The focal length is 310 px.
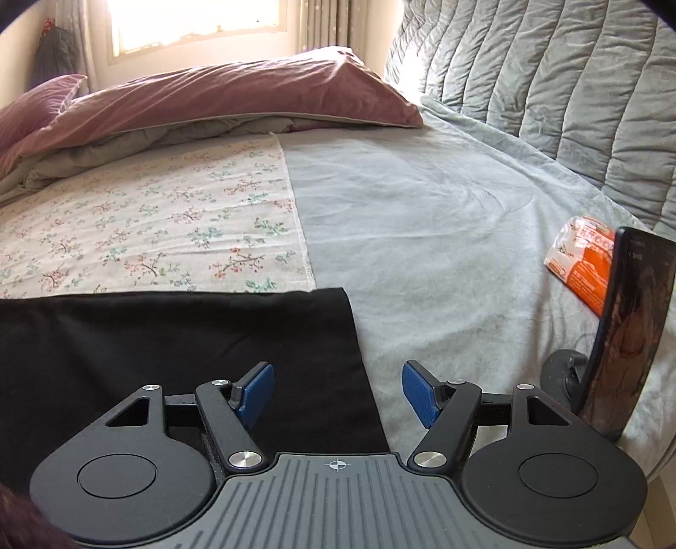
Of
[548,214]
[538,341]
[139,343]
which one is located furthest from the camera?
[548,214]

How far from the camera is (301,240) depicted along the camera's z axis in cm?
34.7

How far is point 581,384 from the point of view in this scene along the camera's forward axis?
0.518 feet

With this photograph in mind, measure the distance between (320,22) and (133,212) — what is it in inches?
86.64

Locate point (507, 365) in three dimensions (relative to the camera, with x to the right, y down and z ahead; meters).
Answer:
(0.134, 0.059, 0.225)

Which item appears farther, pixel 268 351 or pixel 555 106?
pixel 555 106

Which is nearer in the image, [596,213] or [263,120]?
[596,213]

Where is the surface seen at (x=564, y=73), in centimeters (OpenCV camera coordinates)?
(48.3, -47.4, 42.6)

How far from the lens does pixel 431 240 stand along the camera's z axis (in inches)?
14.05

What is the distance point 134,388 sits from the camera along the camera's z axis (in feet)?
0.614

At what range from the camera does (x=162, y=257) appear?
313 mm

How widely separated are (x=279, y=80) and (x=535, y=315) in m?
0.750

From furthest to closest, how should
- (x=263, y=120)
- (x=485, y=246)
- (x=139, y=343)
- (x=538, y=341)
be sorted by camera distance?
1. (x=263, y=120)
2. (x=485, y=246)
3. (x=538, y=341)
4. (x=139, y=343)

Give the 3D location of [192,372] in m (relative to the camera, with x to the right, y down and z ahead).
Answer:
(-0.107, 0.057, 0.205)

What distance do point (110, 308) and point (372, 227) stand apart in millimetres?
300

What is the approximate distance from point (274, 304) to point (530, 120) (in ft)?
2.330

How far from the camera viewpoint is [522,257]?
0.339 meters

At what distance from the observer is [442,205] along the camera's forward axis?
42.5 cm

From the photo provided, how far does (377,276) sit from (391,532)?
0.271m

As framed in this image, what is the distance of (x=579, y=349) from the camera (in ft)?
0.781

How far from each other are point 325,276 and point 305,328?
0.235 feet

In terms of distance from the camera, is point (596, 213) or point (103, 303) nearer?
point (103, 303)

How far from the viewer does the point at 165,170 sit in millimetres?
534
